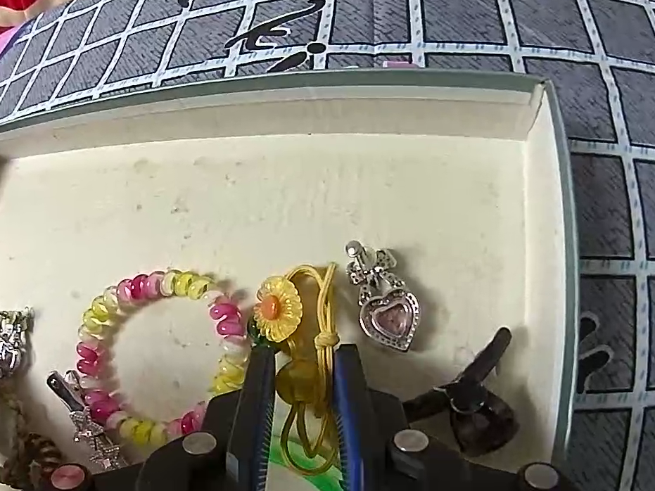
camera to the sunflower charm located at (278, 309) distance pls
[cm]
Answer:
Its depth is about 12.3cm.
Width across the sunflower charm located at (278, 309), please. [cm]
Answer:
roughly 1.4cm
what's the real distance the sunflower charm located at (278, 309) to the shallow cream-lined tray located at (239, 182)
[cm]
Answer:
Estimated: 5.5cm.
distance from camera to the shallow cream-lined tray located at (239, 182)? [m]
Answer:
Roughly 0.156m.
